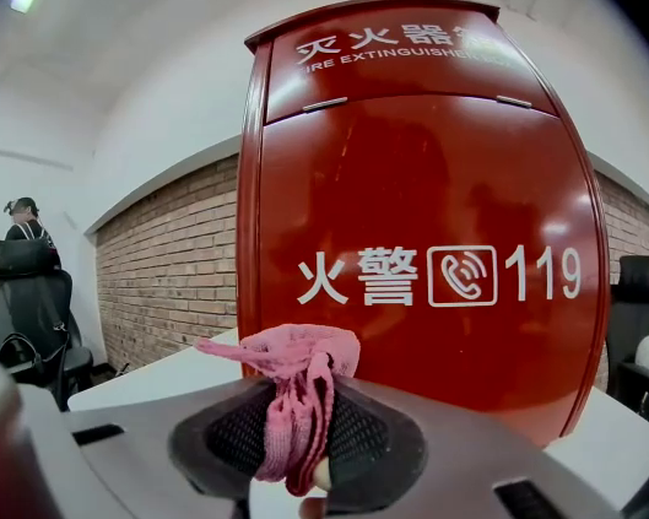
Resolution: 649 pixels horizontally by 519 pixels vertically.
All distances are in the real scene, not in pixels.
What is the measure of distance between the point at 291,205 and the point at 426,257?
0.098 m

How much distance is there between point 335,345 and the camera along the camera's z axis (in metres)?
0.103

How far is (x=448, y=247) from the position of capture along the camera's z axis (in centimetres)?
10.5

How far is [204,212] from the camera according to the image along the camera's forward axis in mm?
746

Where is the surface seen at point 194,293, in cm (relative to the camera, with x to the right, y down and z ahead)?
(-60.0, 14.8, 72.6)

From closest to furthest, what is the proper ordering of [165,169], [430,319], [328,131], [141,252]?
1. [430,319]
2. [328,131]
3. [165,169]
4. [141,252]

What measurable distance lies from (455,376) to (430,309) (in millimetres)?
49

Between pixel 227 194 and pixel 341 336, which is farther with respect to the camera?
pixel 227 194

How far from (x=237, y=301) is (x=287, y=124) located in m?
0.159

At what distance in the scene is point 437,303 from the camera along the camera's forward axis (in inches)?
4.08

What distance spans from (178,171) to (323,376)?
1.025 m

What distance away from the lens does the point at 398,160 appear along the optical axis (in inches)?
4.62

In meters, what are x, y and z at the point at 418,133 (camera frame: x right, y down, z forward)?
(0.067, -0.089, 0.115)

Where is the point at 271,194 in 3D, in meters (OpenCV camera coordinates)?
(-0.041, -0.052, 0.141)

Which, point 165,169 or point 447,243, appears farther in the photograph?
point 165,169

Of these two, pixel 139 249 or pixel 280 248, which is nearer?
pixel 280 248

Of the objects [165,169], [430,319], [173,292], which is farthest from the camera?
[173,292]

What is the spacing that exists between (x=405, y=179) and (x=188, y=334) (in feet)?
3.373

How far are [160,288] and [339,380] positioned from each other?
114.4 centimetres

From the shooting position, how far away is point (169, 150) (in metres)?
0.659

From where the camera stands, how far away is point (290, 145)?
0.141m

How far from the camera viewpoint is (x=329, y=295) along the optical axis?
0.121 meters

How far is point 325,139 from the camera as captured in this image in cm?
13.3
